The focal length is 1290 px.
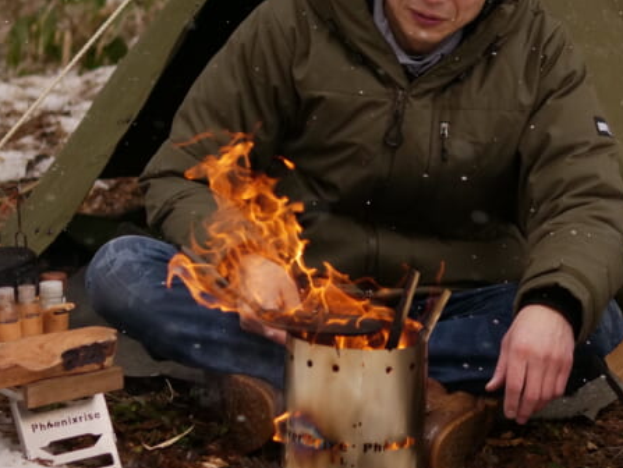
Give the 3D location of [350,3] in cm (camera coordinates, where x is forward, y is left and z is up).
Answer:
(282, -9, 51)

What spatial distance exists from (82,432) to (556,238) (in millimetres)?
1080

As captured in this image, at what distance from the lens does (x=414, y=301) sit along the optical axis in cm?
307

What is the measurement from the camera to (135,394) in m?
3.25

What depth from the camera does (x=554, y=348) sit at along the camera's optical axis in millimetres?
2435

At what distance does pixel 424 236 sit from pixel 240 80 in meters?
0.56

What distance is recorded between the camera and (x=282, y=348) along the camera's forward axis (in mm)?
2872

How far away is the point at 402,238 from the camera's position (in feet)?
9.83

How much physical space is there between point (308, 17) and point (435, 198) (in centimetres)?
50

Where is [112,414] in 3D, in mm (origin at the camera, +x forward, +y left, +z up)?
(3141, 469, -426)

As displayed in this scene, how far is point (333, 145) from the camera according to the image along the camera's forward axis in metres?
2.93

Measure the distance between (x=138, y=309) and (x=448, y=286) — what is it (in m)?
0.71

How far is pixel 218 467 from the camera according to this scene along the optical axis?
2850 millimetres

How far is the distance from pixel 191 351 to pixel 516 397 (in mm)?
823

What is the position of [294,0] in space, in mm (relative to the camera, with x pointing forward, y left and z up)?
(2950, 38, 535)

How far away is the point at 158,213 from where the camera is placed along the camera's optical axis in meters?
2.83

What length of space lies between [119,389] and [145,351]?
15.1 inches

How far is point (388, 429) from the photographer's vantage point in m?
2.38

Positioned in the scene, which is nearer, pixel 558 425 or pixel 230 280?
pixel 230 280
